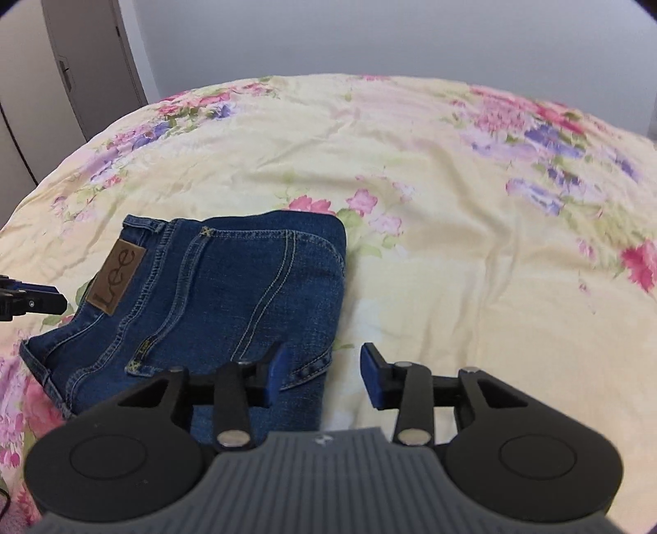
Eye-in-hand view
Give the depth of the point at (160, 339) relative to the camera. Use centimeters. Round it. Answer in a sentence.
I'd estimate 20 centimeters.
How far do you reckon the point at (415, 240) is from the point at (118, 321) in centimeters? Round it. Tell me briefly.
~27 centimeters
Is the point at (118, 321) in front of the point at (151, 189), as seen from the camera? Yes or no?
Yes
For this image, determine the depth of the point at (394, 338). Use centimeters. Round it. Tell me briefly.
About 22 centimeters.
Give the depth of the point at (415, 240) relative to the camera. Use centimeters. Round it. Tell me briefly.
Looks like 27 centimeters.
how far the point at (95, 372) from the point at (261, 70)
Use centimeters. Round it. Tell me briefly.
About 221 centimeters.
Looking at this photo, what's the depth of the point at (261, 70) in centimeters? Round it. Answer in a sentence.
The point at (261, 70) sits about 177 centimeters away.
